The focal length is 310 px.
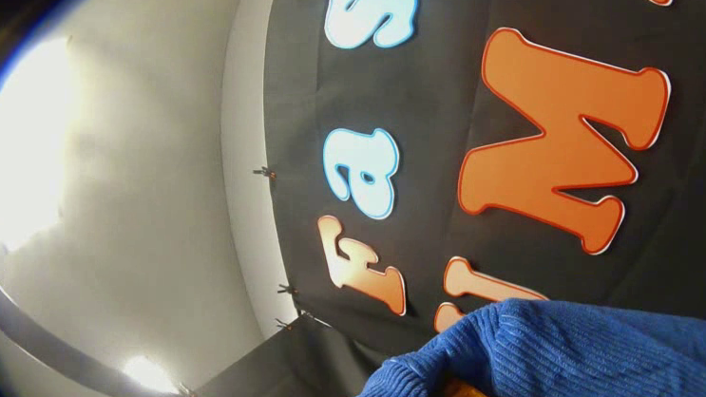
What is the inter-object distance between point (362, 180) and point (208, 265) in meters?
1.627

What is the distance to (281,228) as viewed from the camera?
1.059 metres

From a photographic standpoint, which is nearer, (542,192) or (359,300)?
(542,192)

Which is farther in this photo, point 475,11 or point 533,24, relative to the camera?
point 475,11

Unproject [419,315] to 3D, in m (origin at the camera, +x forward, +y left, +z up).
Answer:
(0.749, -0.171, -0.355)

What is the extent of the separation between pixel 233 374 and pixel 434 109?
1153 millimetres

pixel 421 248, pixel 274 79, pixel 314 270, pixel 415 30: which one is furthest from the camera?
pixel 314 270

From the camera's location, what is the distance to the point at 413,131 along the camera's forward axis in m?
0.581

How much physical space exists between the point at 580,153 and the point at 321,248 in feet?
2.472

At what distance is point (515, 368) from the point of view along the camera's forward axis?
0.094 m

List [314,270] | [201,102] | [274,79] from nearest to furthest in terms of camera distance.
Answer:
[274,79], [314,270], [201,102]

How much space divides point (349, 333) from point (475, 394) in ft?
3.469

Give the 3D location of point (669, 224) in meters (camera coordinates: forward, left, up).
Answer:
(0.305, -0.520, -0.023)

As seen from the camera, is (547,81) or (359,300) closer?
(547,81)

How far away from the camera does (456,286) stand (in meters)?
0.632

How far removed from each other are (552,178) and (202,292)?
211.6 centimetres

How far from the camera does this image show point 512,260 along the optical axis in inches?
20.52

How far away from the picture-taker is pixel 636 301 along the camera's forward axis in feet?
1.230

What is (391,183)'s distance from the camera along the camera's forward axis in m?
0.665

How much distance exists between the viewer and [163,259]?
63.16 inches

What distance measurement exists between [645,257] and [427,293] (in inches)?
20.15

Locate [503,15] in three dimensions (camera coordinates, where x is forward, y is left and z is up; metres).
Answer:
(0.383, -0.220, 0.363)

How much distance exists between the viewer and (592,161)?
37.1 cm
